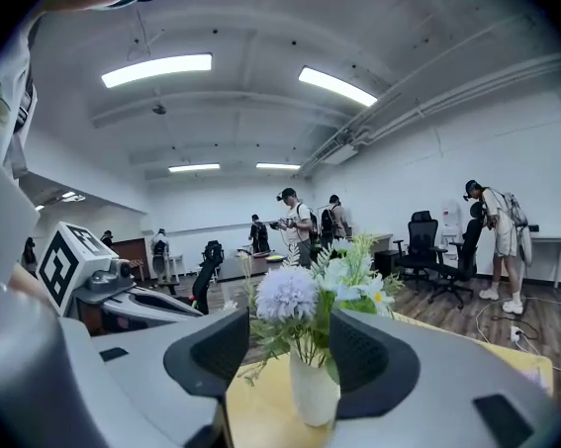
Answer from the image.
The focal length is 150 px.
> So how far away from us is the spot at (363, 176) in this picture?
377.8 cm.
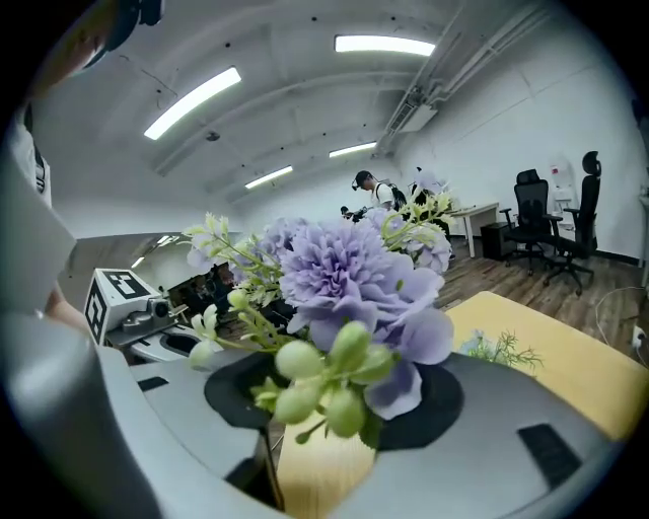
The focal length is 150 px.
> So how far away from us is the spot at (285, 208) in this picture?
492.9 cm.
